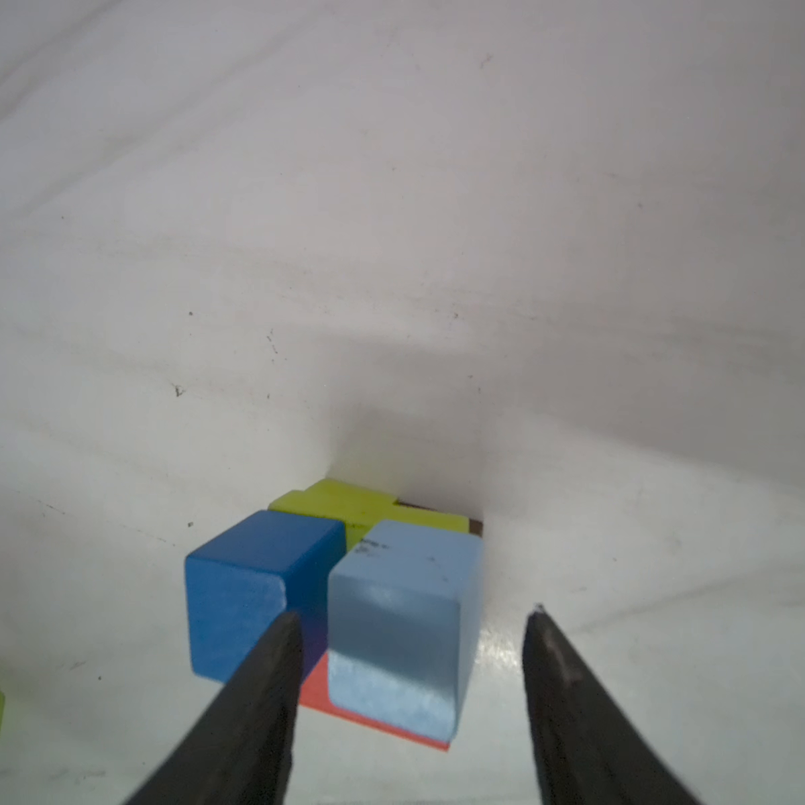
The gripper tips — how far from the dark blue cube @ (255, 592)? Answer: roughly 37 millimeters
